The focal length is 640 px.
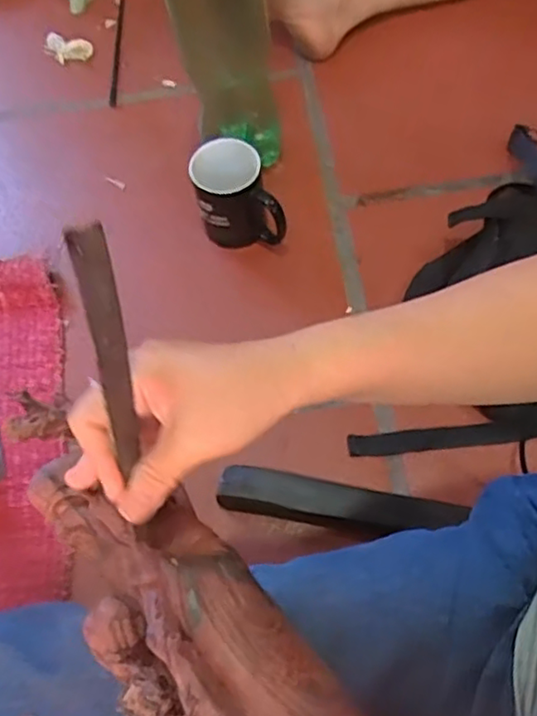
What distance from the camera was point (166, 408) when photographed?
1.043 ft

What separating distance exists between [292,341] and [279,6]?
73.0 cm

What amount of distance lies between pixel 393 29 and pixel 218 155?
1.141 ft

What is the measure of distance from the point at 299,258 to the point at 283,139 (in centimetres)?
18.0

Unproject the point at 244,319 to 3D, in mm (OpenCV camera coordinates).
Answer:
(-28, -42, 775)

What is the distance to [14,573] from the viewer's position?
0.621 meters

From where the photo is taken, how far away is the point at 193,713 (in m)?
0.294

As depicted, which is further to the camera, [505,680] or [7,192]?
[7,192]

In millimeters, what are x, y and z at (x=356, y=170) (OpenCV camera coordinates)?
(116, -240, 868)

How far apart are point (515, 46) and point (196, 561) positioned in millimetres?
836

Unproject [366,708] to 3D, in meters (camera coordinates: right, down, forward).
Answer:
(0.059, 0.211, 0.359)

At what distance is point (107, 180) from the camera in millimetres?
884

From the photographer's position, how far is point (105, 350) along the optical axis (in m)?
0.291

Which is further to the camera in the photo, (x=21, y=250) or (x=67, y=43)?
(x=67, y=43)

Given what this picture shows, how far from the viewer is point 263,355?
32.4 cm

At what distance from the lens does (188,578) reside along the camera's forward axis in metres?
0.344

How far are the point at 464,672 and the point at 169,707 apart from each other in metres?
0.177

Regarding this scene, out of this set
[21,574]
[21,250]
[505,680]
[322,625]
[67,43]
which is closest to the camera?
[505,680]

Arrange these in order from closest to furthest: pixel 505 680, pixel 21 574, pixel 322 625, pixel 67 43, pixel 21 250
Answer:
pixel 505 680 → pixel 322 625 → pixel 21 574 → pixel 21 250 → pixel 67 43

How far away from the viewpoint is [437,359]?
331 millimetres

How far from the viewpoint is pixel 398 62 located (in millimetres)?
888

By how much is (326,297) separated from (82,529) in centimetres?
46.3

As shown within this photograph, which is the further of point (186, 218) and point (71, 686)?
point (186, 218)
